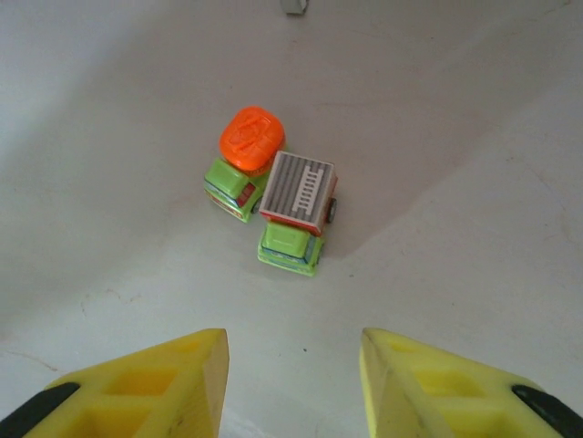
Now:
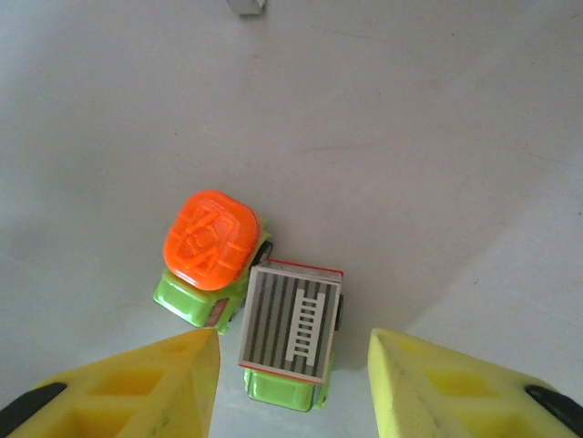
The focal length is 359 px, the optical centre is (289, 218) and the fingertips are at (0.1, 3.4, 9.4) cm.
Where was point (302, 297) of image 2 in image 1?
[308, 171]
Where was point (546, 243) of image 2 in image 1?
[483, 178]
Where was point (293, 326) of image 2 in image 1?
[300, 188]
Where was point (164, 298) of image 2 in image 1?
[212, 175]
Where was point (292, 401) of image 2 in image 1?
[291, 247]
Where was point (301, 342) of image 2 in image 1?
[303, 199]
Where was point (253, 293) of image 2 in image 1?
[276, 166]
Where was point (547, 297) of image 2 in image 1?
[481, 215]
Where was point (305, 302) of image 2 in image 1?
[310, 174]
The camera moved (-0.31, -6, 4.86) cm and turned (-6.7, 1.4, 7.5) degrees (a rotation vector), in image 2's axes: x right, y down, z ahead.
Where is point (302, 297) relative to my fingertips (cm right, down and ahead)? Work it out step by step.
Same point in image 1: (308, 171)
Lens distortion: small
With the camera's turn undone = (308, 171) rotated by (6.7, -1.4, -7.5) degrees = (290, 126)
Disparity in y = 126 - 297 = -171 px
Pixels from centre = 126 - 218 = -92 px
Depth = (focal length × move down - pixels from centre × move ahead) / disparity = (359 × (-6) - (-92) × 4.86) / (-171) = (-2154 - (-447.12)) / (-171) = -1706.88 / (-171) = 10.0 cm
Right of the camera = (x - centre x) × depth / focal length = (302 - 289) × 10.0 / 359 = 0.4 cm
Down from the camera = (y - centre y) × depth / focal length = (297 - 218) × 10.0 / 359 = 2.2 cm
Offset = (right, down, depth) - fingertips = (0.4, 2.2, 10.0) - (0.1, 3.4, 9.4) = (0.3, -1.2, 0.6) cm
Is that point where the fingertips would close? maybe
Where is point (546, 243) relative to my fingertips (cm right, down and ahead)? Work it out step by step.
Same point in image 1: (483, 178)
Lens distortion: small
With the camera's turn undone = (483, 178) rotated by (6.7, -1.4, -7.5) degrees = (467, 111)
Disparity in y = 111 - 243 = -132 px
Pixels from centre = 111 - 218 = -107 px
Depth = (focal length × move down - pixels from centre × move ahead) / disparity = (359 × (-6) - (-107) × 4.86) / (-132) = (-2154 - (-520.02)) / (-132) = -1633.98 / (-132) = 12.4 cm
Right of the camera = (x - centre x) × depth / focal length = (546 - 289) × 12.4 / 359 = 8.9 cm
Down from the camera = (y - centre y) × depth / focal length = (243 - 218) × 12.4 / 359 = 0.9 cm
Offset = (right, down, depth) - fingertips = (8.9, 0.9, 12.4) - (0.1, 3.4, 9.4) = (8.8, -2.5, 3.0) cm
Is that point where the fingertips would close? no
